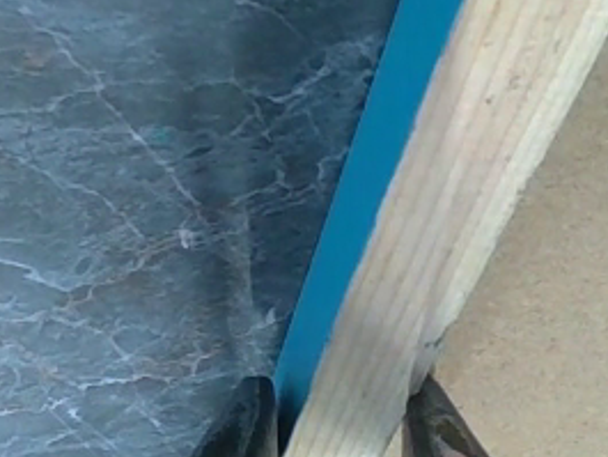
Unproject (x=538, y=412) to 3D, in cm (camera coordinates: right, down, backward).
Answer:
(4.0, 3.1, -16.6)

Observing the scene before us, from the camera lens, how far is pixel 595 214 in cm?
13.1

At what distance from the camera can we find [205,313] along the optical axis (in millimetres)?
151

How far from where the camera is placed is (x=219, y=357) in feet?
0.521

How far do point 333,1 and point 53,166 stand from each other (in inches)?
1.70

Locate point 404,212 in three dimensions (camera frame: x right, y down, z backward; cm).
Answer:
(1.3, -0.2, -12.3)

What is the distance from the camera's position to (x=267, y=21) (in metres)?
0.113

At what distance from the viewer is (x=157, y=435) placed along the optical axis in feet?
0.576

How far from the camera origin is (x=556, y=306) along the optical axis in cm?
14.6

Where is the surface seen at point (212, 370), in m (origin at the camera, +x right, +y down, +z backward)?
(-0.015, 0.023, -0.162)

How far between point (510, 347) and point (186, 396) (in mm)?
54

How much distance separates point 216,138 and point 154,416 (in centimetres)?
6.5

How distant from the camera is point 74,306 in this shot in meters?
0.150

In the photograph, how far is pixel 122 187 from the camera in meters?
0.132

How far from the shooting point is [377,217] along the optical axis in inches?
4.88

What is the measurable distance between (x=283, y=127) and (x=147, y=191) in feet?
0.070

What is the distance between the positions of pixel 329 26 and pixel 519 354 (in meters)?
0.067
